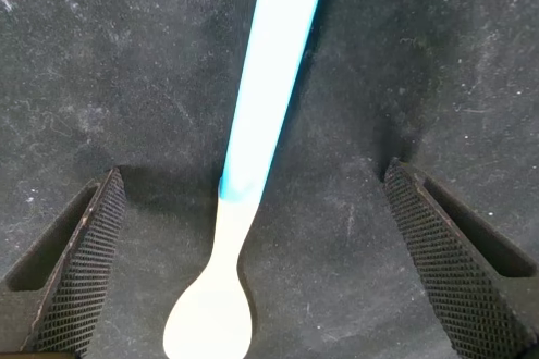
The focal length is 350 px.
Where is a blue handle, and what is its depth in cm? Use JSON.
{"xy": [284, 11], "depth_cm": 8.4}
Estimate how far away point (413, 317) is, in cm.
17.4
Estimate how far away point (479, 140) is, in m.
0.12
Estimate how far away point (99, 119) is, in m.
0.11
